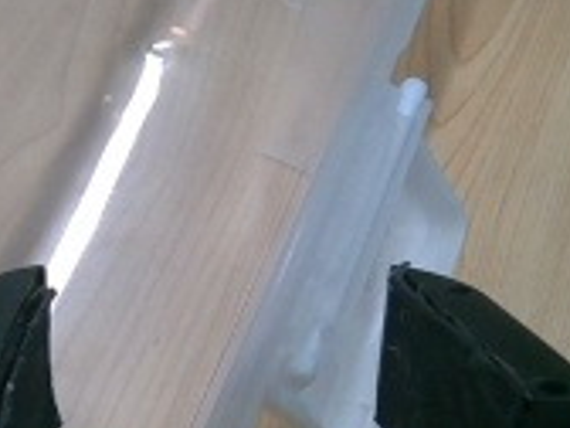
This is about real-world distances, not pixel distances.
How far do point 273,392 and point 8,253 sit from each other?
0.125 metres

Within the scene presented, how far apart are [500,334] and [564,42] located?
228 mm

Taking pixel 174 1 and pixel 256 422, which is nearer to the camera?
pixel 256 422

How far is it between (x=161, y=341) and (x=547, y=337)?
0.118 meters

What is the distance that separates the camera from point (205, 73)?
259 millimetres

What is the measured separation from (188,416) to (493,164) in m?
0.132

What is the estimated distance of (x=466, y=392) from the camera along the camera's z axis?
0.276ft

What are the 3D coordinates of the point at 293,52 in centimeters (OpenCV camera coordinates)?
(0.2, -5.6, 26.9)

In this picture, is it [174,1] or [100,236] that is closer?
[100,236]

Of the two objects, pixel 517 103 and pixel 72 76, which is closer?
pixel 72 76

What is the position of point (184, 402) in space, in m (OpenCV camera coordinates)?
(-0.029, 0.055, 0.211)

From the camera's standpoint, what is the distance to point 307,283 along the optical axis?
0.432 feet

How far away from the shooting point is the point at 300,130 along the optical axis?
256 millimetres

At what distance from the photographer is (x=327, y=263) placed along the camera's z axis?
0.438ft

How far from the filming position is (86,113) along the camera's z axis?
0.244 m

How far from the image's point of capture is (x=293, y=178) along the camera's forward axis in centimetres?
24.8

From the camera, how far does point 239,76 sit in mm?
261

